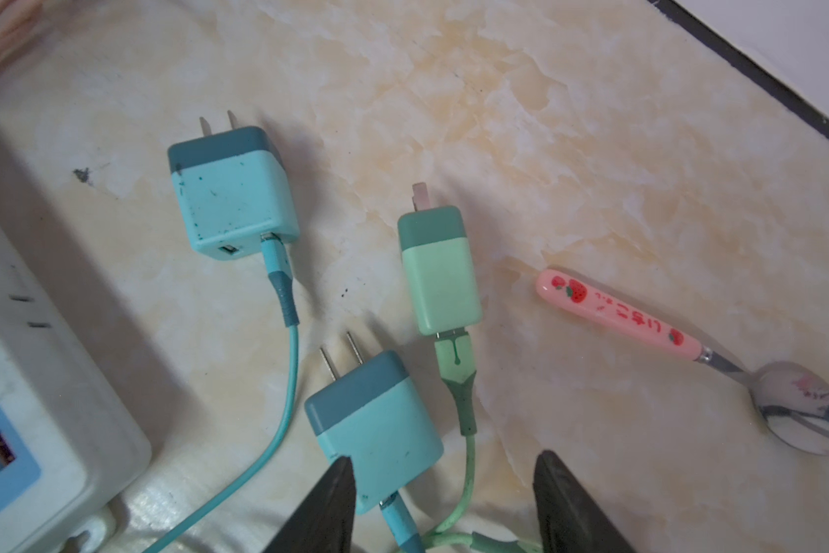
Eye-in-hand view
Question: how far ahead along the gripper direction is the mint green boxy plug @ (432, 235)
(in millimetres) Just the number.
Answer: 62

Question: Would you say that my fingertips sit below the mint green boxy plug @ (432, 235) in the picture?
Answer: Yes.

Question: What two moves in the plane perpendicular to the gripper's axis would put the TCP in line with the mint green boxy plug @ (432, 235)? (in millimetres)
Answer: left: 6 / up: 46

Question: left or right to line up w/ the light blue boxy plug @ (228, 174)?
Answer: left

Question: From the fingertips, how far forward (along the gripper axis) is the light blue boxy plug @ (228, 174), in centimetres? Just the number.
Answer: 8.1

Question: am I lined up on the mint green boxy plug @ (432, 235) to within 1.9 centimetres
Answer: No.

